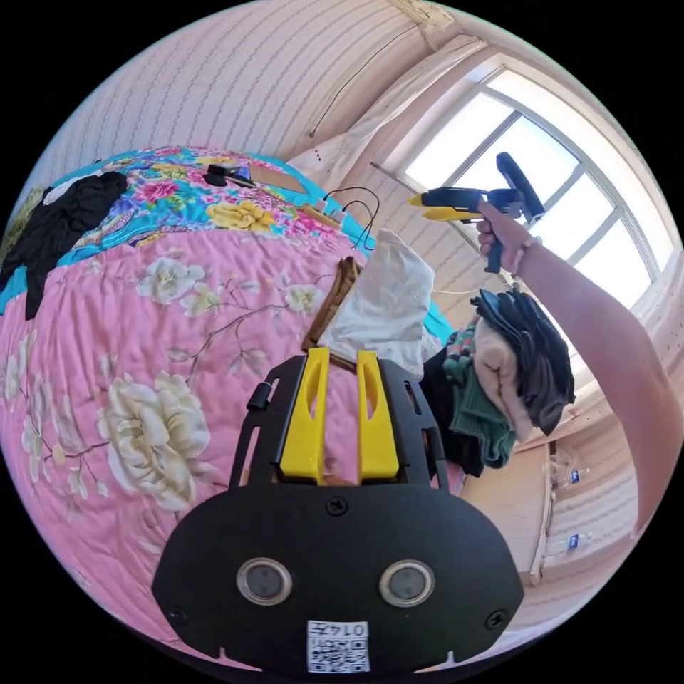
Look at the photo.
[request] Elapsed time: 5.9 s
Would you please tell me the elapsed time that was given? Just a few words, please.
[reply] 5.9 seconds
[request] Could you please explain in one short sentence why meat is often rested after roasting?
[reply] Resting helps the meat keep its juices when it is sliced.
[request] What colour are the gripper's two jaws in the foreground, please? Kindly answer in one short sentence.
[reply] The gripper's jaws are yellow.
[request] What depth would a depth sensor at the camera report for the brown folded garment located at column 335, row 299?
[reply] 526 millimetres
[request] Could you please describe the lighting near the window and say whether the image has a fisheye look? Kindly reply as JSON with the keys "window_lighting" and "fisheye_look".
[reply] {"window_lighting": "bright daylight", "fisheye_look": true}
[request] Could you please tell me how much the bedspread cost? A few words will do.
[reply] Sorry, the photo can't tell.
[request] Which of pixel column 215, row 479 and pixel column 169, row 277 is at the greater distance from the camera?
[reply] Pixel column 169, row 277
